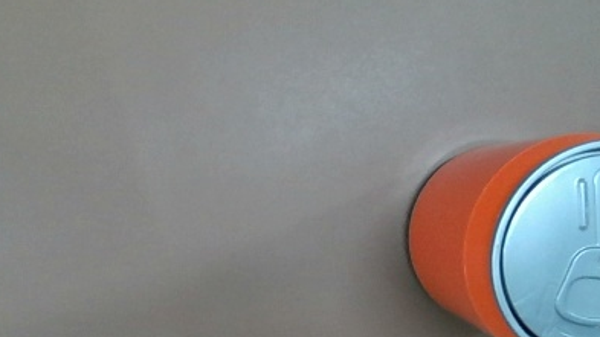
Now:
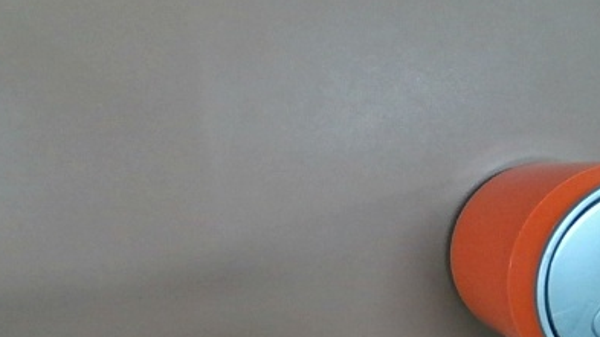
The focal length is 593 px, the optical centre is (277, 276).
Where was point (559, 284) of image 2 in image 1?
[515, 271]
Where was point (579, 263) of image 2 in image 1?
[531, 246]
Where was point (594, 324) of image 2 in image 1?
[557, 305]
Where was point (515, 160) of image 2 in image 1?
[457, 148]
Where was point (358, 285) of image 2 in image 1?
[324, 299]
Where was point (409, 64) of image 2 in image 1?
[335, 71]
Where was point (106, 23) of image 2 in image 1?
[23, 81]
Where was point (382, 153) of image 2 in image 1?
[324, 163]
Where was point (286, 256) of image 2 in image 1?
[246, 283]
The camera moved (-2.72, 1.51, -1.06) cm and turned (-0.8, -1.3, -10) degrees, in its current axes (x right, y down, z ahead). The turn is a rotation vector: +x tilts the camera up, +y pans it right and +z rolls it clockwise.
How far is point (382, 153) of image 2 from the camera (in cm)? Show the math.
In image 1: (324, 163)
Lens distortion: small
Corrected for the turn = (324, 163) rotated by (0.8, 1.3, 10) degrees = (357, 165)
Disparity in x = 357 - 382 = -25 px
Pixels from centre = 357 - 277 = 80 px
Depth = (focal length * move right - pixels from centre * move ahead) / disparity = (593 * (-2.72) - 80 * (-1.06)) / (-25) = (-1612.96 - (-84.8)) / (-25) = -1528.16 / (-25) = 61.1 cm
